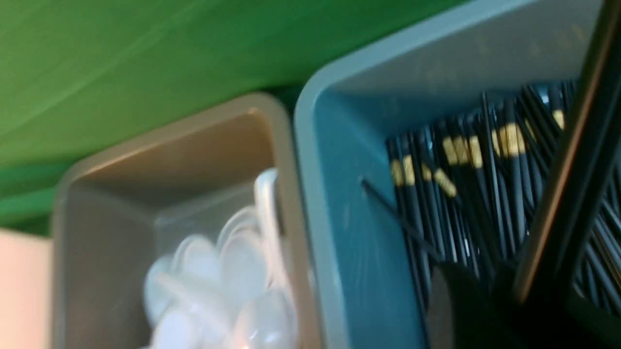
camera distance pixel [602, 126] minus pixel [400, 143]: -330 millimetres
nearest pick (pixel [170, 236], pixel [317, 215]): pixel [317, 215]
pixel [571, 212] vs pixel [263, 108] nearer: pixel [571, 212]
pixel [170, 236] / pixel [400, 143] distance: 293 millimetres
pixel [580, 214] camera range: 85 millimetres
